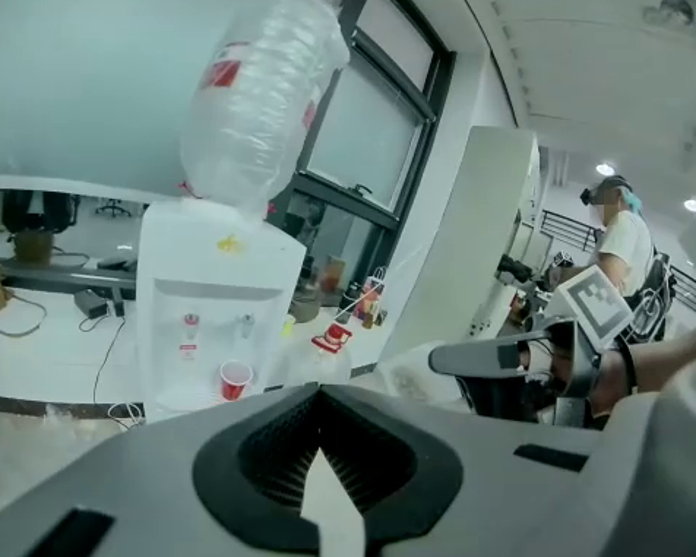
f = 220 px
| camera range to the cup near (234,380) (m) | 0.438 |
| 3D distance between pixel (265,189) and the cup near (234,380) (m) | 0.425 |
| pixel (499,195) depth value (m) | 1.160 |
| straight-line distance pixel (158,271) to pixel (413,279) (m) | 1.437 |
